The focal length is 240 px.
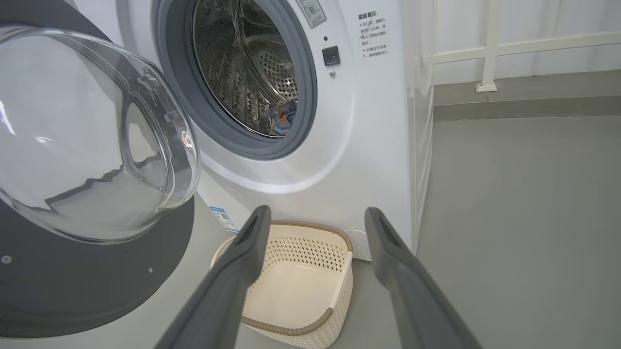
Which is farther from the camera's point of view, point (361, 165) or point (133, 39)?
point (133, 39)

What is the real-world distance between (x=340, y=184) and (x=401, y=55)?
22.3 centimetres

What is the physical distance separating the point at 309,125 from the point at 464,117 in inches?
30.32

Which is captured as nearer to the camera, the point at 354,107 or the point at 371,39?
the point at 371,39

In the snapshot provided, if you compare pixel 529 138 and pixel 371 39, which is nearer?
pixel 371 39

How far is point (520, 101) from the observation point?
792 mm

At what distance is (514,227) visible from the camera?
50.8cm

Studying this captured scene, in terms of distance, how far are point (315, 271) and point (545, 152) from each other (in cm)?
74.2

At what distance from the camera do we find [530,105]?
2.569 feet

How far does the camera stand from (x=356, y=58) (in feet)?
0.92

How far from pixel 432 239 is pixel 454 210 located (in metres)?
0.11

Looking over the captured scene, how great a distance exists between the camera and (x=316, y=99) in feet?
1.18

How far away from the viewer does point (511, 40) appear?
31.49 inches

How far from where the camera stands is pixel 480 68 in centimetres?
88.7

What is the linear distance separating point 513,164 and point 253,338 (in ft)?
2.65

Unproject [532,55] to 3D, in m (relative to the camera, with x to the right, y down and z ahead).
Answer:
(0.821, -0.438, 0.837)

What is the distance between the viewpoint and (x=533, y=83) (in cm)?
84.4

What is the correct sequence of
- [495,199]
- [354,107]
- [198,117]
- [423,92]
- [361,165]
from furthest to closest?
[495,199]
[198,117]
[423,92]
[361,165]
[354,107]

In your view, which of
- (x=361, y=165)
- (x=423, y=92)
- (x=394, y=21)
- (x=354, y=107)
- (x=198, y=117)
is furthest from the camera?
(x=198, y=117)

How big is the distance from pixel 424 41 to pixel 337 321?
49.0 cm

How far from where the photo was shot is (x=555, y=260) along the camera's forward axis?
16.76 inches

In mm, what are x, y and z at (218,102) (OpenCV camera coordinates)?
(-211, -164, 539)

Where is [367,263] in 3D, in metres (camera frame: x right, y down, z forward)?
(0.128, 0.206, 0.534)
